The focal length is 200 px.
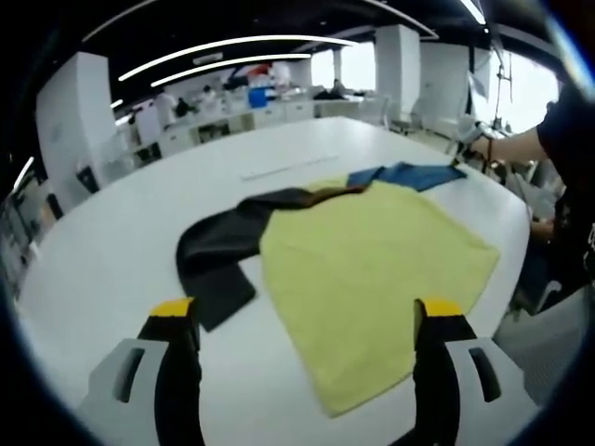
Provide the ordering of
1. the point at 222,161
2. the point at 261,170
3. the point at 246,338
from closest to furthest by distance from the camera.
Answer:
the point at 246,338 < the point at 261,170 < the point at 222,161

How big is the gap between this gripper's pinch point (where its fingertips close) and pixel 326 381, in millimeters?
114

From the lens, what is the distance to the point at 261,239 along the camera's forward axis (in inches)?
12.16

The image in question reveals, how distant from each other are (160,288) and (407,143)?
0.904m

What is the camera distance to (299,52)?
4.790 m

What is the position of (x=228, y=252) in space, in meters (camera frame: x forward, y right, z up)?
(0.277, -0.114, -0.051)

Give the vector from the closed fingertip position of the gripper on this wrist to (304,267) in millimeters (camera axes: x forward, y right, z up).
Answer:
(139, 2, -16)

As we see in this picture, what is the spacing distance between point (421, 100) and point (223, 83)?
5.534 metres

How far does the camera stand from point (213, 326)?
19.4 centimetres

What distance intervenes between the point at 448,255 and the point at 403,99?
14.637 ft

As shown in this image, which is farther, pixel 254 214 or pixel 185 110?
pixel 185 110

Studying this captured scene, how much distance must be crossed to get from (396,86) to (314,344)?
4.776 m

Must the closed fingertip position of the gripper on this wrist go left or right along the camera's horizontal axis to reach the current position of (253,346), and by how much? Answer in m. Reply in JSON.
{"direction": "left", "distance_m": 0.053}

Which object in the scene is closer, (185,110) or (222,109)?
(222,109)

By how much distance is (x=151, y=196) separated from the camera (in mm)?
486

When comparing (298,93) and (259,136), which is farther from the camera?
(298,93)

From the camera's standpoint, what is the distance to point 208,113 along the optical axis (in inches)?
72.52

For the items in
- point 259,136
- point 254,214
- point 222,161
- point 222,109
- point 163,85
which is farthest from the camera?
point 163,85

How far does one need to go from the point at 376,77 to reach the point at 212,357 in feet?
17.740

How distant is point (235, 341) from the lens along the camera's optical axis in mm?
182

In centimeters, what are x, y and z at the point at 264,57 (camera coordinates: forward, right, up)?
(463.5, -126.8, 510.5)

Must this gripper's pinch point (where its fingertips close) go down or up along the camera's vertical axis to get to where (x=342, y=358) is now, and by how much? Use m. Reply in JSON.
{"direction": "down", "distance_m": 0.093}

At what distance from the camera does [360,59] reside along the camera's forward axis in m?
4.046

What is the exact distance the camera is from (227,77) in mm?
4698

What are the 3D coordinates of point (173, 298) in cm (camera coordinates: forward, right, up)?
(22.2, -18.9, -11.6)

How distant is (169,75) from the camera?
375.3 centimetres

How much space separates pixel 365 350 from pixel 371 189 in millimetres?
322
